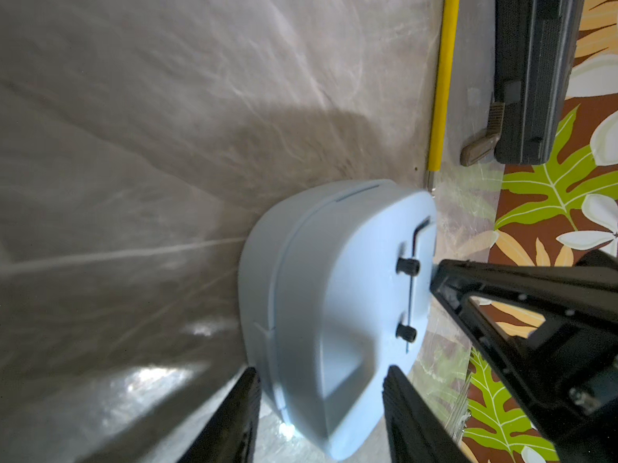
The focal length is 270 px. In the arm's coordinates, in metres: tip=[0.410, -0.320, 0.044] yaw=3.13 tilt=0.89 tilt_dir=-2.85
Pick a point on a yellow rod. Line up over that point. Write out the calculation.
Yellow rod: at (445, 48)
Spot straight below the gripper: (322, 383)
Offset right in the image ≈ 0.151 m
Offset up in the image ≈ 0.145 m
Image right, in the arm's axes = (cos(yaw), sin(yaw)) = (cos(3.13), sin(3.13)) = (-1.000, 0.012)
Image up, in the arm's axes = (-sin(yaw), cos(yaw)) = (-0.012, -1.000)
Move = offset right × image right + offset up × image up = 0.151 × (-1.000, 0.012) + 0.145 × (-0.012, -1.000) = (-0.153, -0.143) m
New position = tip + move = (0.410, -0.320) + (-0.153, -0.143) = (0.257, -0.463) m
Length of the move = √((-0.153)² + (-0.143)²) = 0.209 m
Already lined up (within 0.02 m)? 0.209 ≥ 0.02, so no
